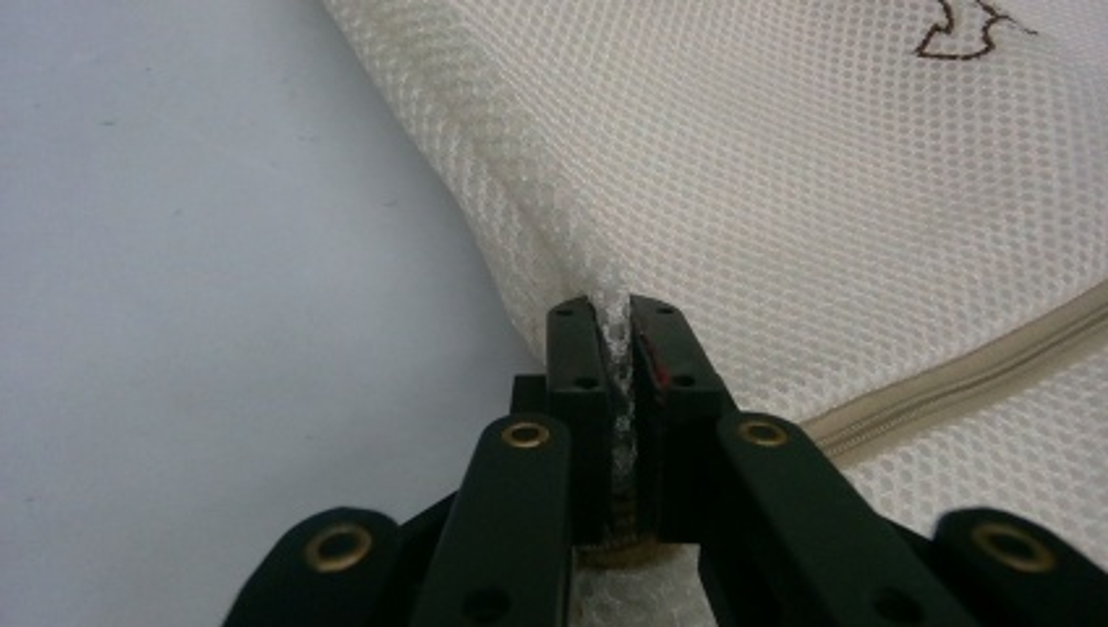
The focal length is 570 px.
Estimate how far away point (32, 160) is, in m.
0.146
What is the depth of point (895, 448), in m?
0.114
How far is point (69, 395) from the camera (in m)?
0.119
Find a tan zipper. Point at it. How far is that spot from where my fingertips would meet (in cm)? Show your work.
Where the fingertips would meet: at (602, 351), depth ~ 11.4 cm
Tan zipper: at (970, 382), depth ~ 12.8 cm
Forward = object depth - fingertip depth = 12.8 - 11.4 = 1.4 cm
Right of the fingertips ~ 8.5 cm
Down from the fingertips ~ 0.8 cm
Straight-line distance = sqrt(forward**2 + right**2 + down**2) = sqrt(1.4**2 + 8.5**2 + 0.8**2) = 8.7 cm
